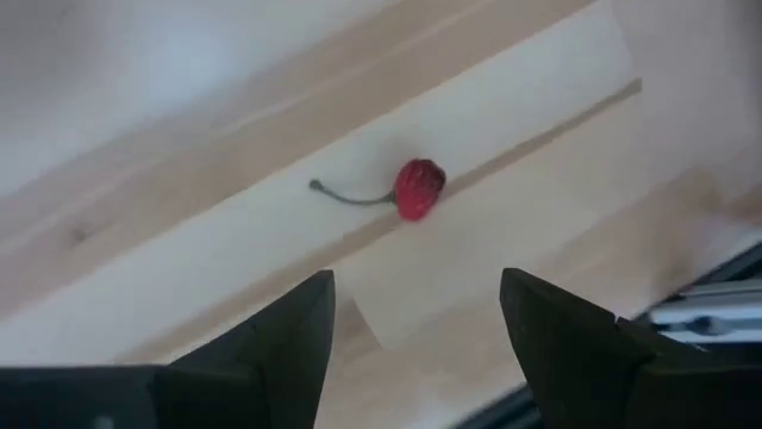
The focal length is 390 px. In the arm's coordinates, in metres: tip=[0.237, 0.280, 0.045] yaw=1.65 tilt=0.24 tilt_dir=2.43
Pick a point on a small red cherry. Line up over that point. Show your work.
Small red cherry: at (416, 188)
Where the gripper would land: (384, 236)
Gap right in the image ~ 0.009 m
Gap up in the image ~ 0.021 m
Image right, in the arm's axes = (cos(yaw), sin(yaw)) = (cos(1.65), sin(1.65)) = (-0.079, 0.997)
Image up, in the arm's axes = (-sin(yaw), cos(yaw)) = (-0.997, -0.079)
Move = gap right * image right + gap up * image up = 0.009 * (-0.079, 0.997) + 0.021 * (-0.997, -0.079) = (-0.022, 0.007) m
New position = tip + move = (0.237, 0.280) + (-0.022, 0.007) = (0.215, 0.287) m
Length of the move = sqrt((-0.022)**2 + 0.007**2) = 0.023 m
Lined up before moving (within 0.02 m)? 0.023 >= 0.02, so no
